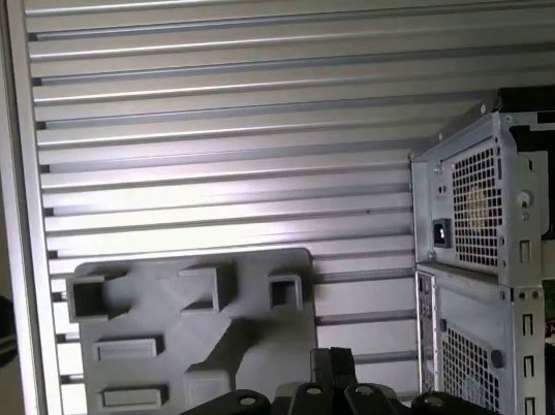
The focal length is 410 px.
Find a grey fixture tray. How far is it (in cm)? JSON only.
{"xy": [179, 332], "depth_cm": 37.3}
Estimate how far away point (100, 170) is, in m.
0.374
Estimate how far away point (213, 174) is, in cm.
37.4
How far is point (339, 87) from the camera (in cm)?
36.8
